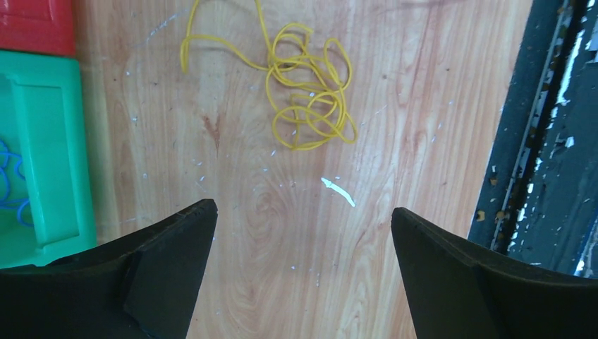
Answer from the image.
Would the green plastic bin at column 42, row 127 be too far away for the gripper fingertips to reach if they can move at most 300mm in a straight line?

No.

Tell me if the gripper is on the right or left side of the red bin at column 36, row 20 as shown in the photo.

right

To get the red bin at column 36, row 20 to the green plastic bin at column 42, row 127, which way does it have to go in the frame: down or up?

down

